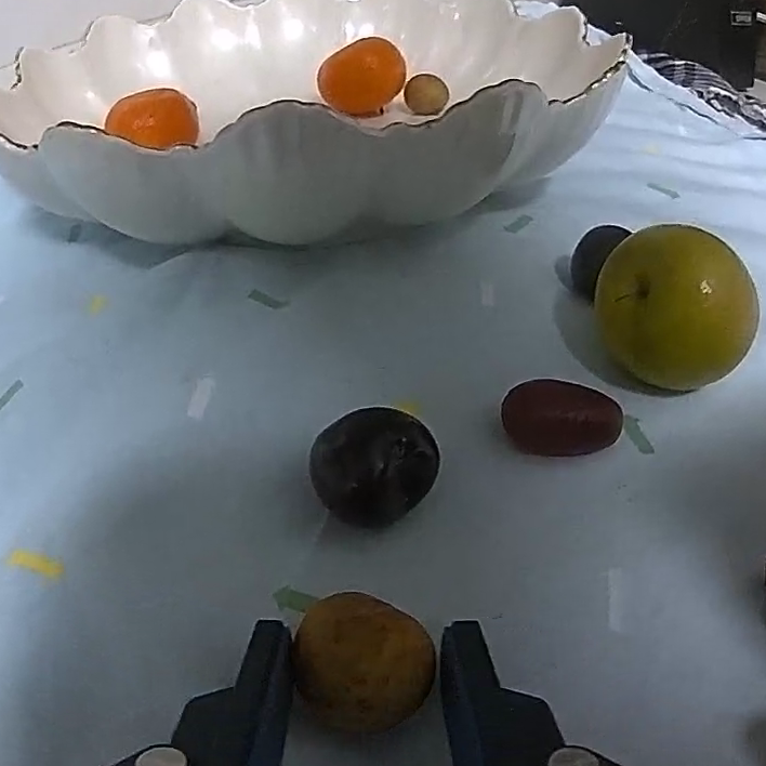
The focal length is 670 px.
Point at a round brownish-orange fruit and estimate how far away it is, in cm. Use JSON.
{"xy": [364, 674], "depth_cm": 10.9}
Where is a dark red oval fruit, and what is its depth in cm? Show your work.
Location: (560, 418)
Edges: (562, 380), (562, 458)
Size in pixels = 458 − 380 = 78 px
Real size ≈ 2.0 cm
Depth = focal length × real size / size in pixels = 670 × 2.0 / 78 = 17.2 cm
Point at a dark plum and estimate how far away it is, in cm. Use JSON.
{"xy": [374, 463], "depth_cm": 14.0}
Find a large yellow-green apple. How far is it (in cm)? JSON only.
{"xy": [677, 306], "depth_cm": 15.5}
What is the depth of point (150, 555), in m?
0.144
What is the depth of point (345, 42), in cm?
33.4
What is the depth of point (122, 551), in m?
0.145
